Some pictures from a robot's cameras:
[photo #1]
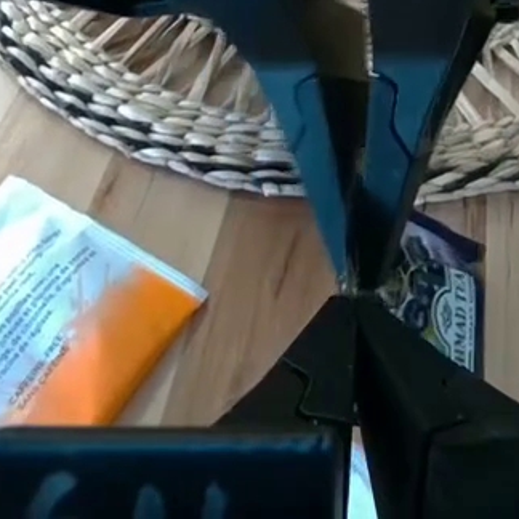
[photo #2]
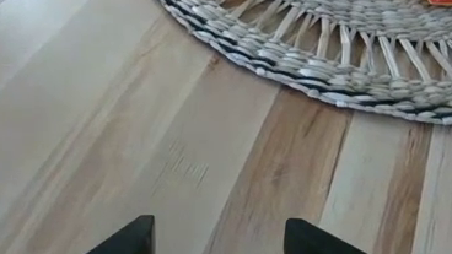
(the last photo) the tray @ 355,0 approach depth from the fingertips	7.6 inches
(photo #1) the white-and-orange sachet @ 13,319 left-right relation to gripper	Left
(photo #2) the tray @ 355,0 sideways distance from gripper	Right: 3.9 inches
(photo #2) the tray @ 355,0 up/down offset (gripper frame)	Up: 2.8 inches
